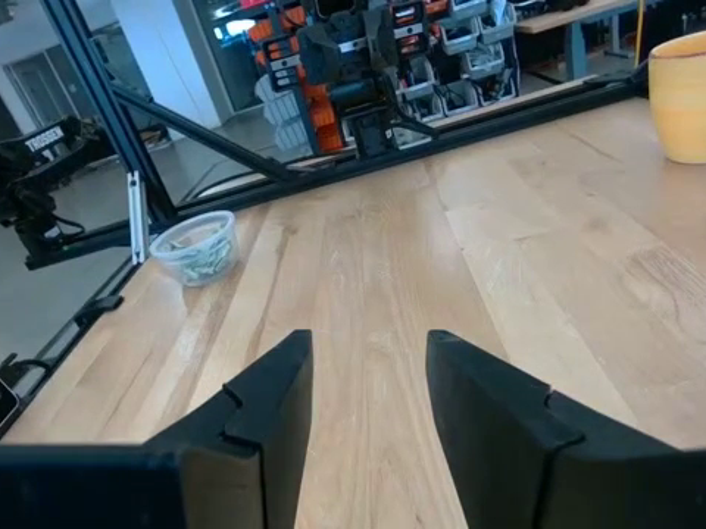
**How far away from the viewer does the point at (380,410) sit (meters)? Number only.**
0.303

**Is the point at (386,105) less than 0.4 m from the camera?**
no

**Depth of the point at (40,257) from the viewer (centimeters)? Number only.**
79.0

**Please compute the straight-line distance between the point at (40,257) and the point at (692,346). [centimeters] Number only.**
89.7

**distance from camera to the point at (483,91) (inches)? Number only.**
85.2

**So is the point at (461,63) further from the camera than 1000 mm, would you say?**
yes

